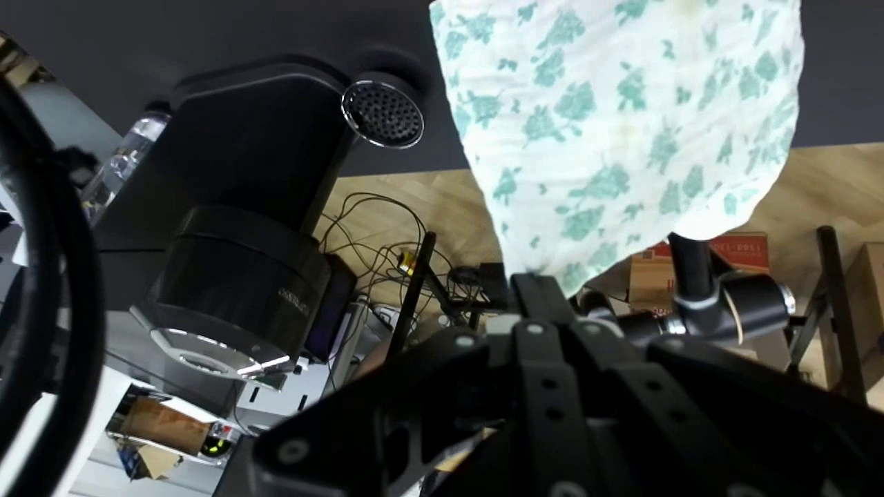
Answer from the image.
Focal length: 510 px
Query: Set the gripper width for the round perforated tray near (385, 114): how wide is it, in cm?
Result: 9.1 cm
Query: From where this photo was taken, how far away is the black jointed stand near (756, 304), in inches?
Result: 11.9 in
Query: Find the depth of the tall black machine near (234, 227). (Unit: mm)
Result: 412 mm
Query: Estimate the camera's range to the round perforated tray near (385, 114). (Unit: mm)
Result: 535 mm
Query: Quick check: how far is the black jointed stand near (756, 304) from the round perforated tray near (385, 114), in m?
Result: 0.383 m
